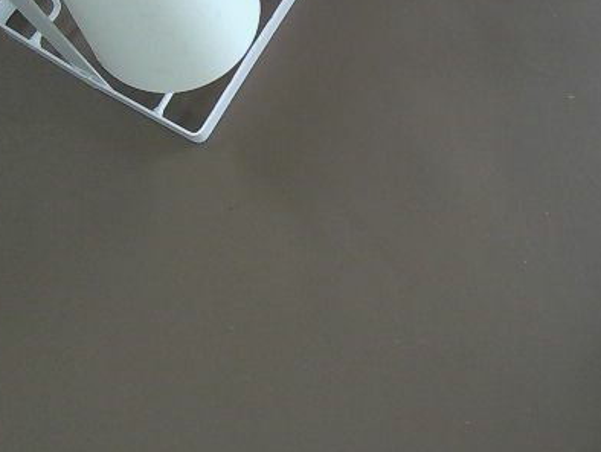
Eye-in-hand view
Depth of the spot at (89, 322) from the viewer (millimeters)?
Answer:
378 mm
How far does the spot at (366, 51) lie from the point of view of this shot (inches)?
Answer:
15.5 in
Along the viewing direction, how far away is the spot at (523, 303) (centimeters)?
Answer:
36.6 cm
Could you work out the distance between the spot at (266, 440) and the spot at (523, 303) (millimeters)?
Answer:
149 mm
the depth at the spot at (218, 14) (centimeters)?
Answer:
27.7 cm
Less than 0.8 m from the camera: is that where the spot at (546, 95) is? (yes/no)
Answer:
Yes
